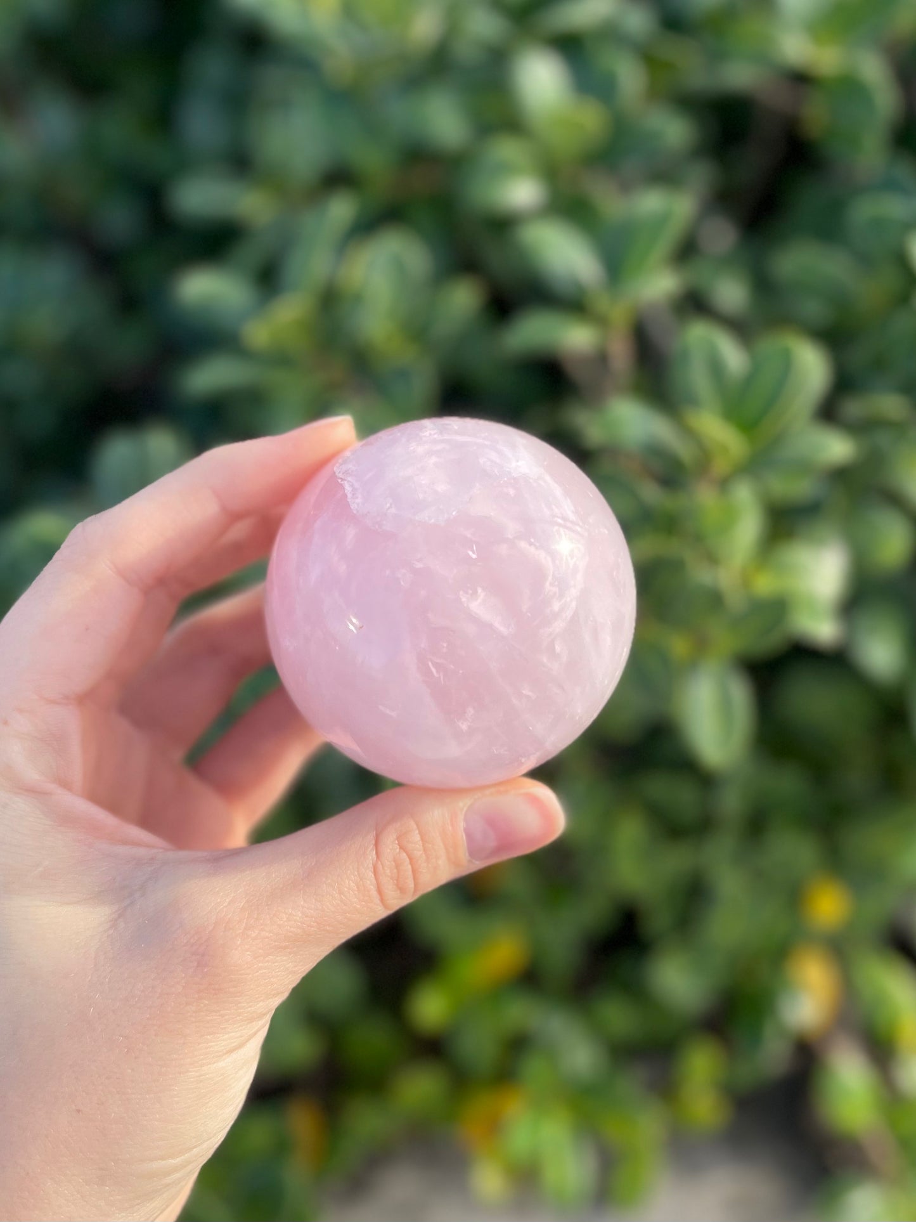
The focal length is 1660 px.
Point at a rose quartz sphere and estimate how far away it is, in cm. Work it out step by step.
Position in the image: (449, 602)
Endpoints: (288, 689), (611, 513)
Apparent size = sqrt((611 - 288)^2 + (689 - 513)^2) = 368 px
True size: about 6.2 cm
Depth = focal length * true size / apparent size = 1660 * 6.2 / 368 = 28.0 cm
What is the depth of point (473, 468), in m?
0.284
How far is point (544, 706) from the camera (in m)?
0.281
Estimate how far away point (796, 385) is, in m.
0.347
